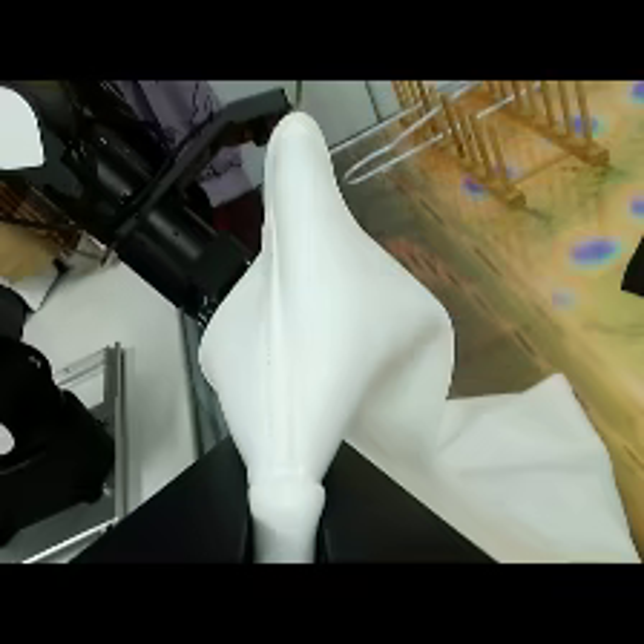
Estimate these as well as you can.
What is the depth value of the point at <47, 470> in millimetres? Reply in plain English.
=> Estimated at 635 millimeters.
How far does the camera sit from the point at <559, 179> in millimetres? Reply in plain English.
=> Roughly 804 millimeters from the viewpoint.
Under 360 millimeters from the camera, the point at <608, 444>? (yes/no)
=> no
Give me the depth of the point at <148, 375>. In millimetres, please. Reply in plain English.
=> About 839 millimeters.
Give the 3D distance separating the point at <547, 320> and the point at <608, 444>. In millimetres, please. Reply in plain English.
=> Roughly 166 millimeters in a straight line.
